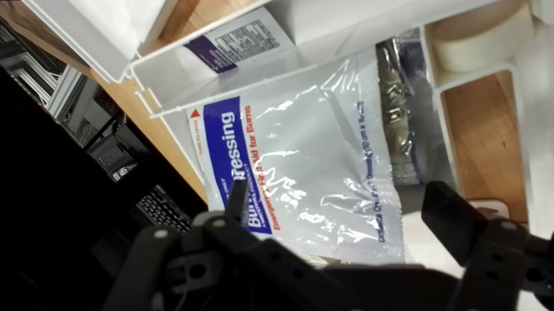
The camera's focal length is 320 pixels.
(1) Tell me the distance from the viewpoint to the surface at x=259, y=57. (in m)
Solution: Around 0.19 meters.
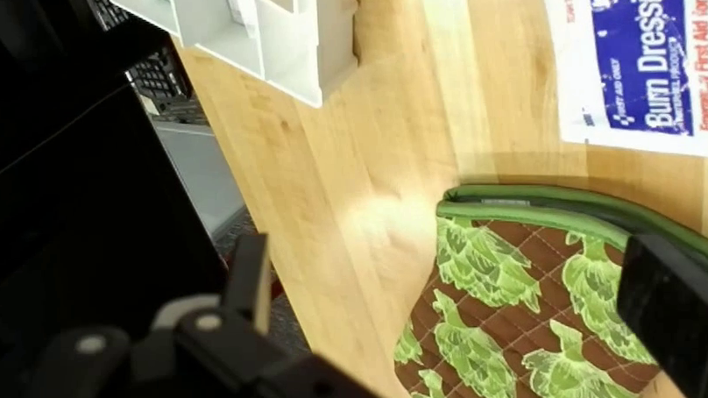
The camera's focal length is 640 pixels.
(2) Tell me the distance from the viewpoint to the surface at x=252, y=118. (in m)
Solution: Around 0.51 meters.
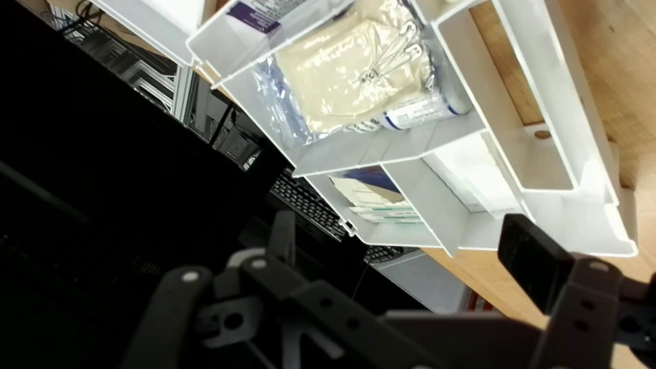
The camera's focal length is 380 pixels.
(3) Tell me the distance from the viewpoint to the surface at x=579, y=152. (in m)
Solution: Around 0.18 meters.
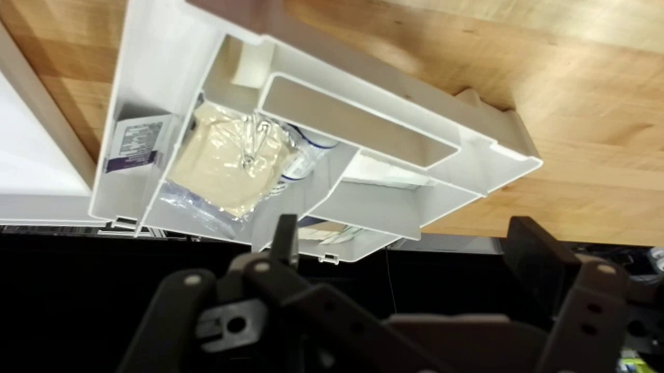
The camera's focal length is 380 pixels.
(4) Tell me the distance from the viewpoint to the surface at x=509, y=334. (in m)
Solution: Around 0.09 meters.
